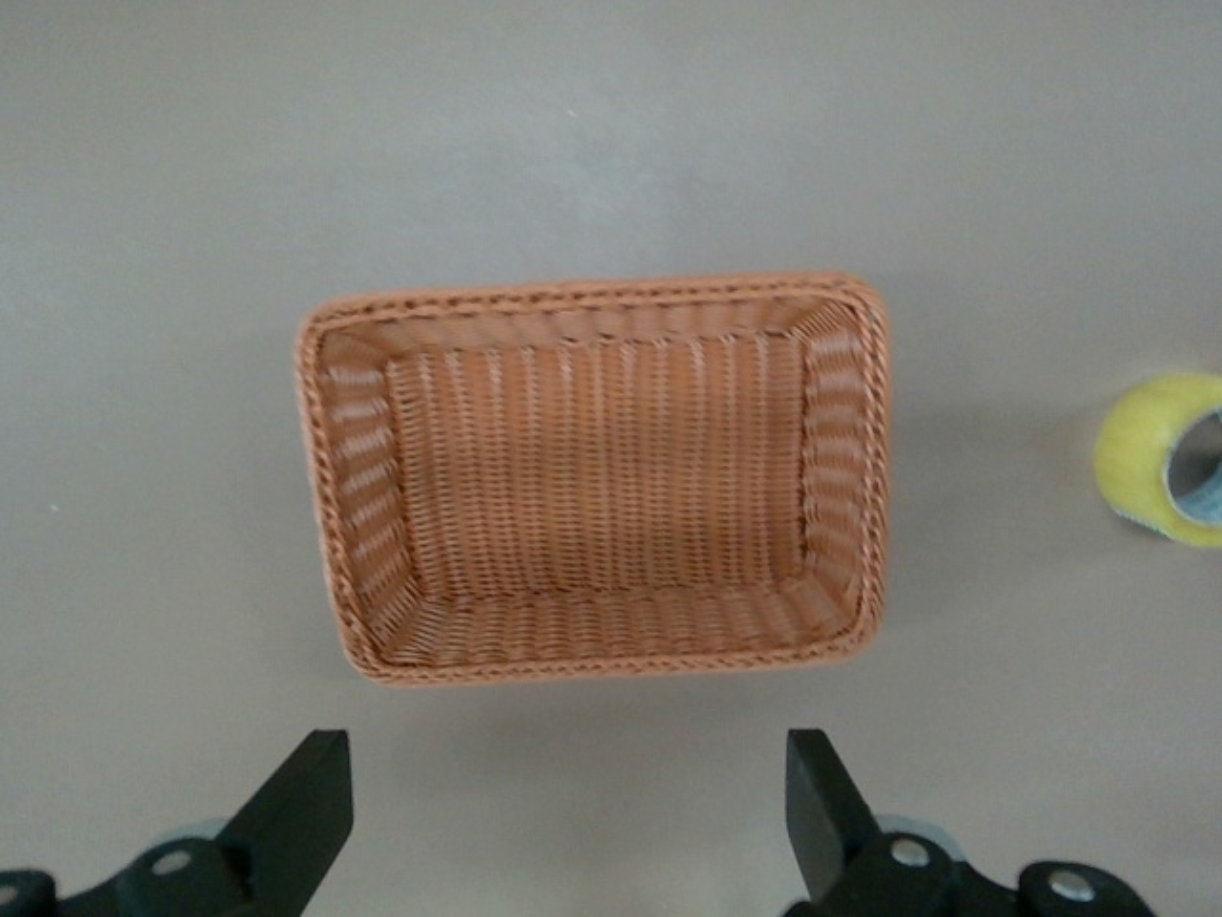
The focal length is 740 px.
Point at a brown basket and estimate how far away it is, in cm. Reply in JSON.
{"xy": [579, 478], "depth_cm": 50.1}
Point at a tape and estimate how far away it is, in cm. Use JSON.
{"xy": [1159, 430], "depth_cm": 46.9}
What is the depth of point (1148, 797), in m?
0.574
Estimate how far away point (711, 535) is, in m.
0.513
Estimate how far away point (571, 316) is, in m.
0.437
